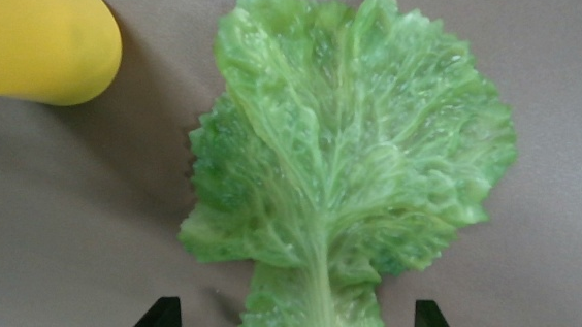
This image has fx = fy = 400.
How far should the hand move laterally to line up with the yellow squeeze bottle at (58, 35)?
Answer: 6.8 cm left
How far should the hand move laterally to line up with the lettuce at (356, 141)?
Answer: 2.1 cm right
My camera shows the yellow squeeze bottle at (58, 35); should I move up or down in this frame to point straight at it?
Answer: up
